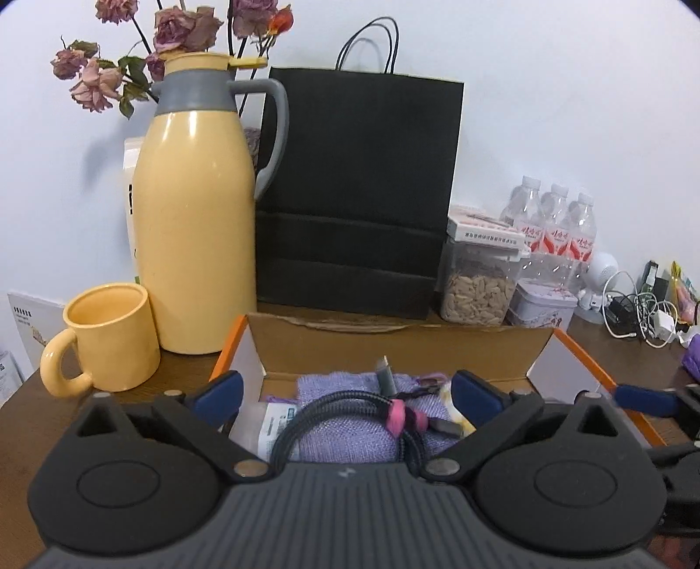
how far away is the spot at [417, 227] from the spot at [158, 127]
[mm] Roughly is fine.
~324 millimetres.

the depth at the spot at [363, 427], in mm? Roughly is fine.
~180 millimetres.

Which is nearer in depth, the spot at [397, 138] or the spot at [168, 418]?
The spot at [168, 418].

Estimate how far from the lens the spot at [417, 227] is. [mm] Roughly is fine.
~406 millimetres.

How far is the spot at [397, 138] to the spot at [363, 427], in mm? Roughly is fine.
~330 millimetres.

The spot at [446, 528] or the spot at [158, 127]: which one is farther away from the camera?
The spot at [158, 127].

